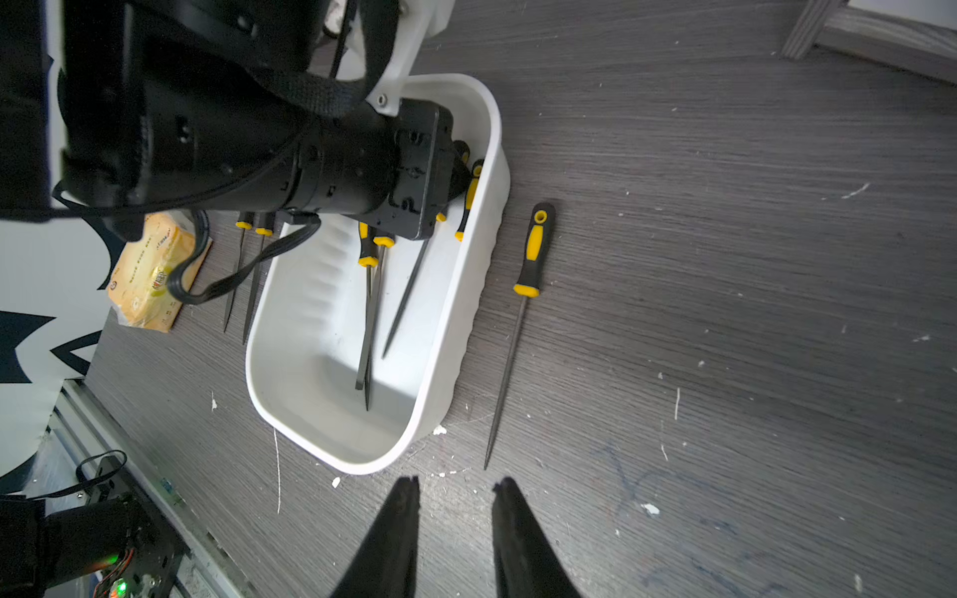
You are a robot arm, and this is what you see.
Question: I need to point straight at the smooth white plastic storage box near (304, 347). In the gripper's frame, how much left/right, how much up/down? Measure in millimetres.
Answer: left by 136 mm / down by 74 mm

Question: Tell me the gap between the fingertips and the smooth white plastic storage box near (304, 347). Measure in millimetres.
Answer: 236 mm

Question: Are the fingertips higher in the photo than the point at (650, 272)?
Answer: no

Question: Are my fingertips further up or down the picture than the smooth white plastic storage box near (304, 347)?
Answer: down

